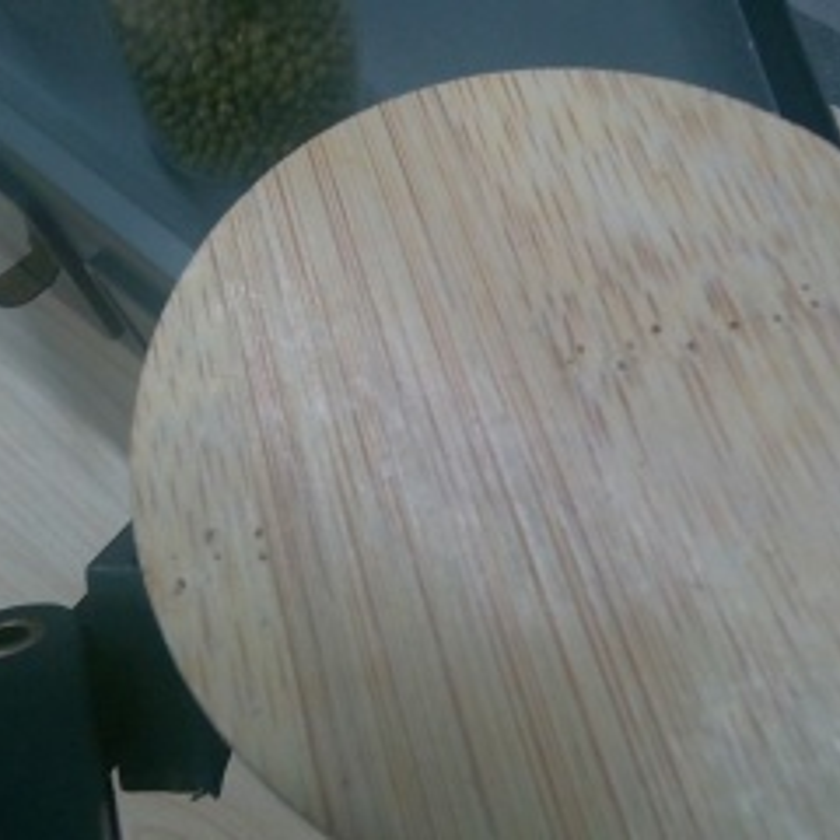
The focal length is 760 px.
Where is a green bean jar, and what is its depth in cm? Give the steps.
Pixel: (243, 64)
Edge pixels: (138, 89), (355, 89)
Span in pixels = 355 − 138 = 217 px
Physical span ≈ 5.3 cm
Depth = focal length × physical span / span in pixels = 760 × 5.3 / 217 = 18.6 cm
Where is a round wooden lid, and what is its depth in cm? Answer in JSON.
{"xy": [593, 463], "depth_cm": 6.3}
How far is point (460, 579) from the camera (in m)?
0.061
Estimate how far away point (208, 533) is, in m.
0.063
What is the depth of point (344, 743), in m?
0.057
